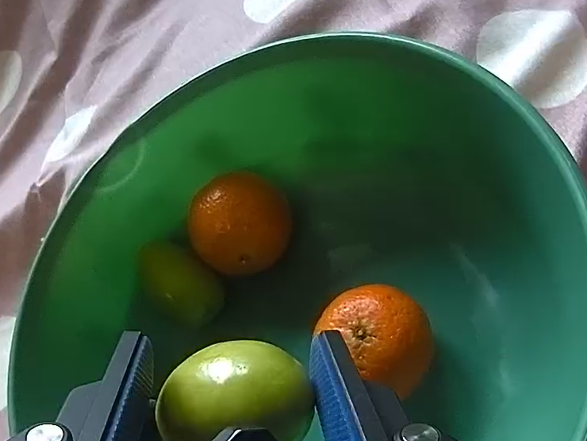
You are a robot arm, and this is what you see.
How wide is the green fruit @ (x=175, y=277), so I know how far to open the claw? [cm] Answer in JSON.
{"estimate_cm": 2.8}
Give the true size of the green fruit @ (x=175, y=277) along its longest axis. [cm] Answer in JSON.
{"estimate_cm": 4.7}
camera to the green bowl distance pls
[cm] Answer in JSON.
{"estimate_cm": 18.9}
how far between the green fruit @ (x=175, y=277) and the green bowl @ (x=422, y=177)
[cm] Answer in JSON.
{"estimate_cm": 11.4}
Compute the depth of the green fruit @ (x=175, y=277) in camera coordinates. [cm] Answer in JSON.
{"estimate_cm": 21.6}
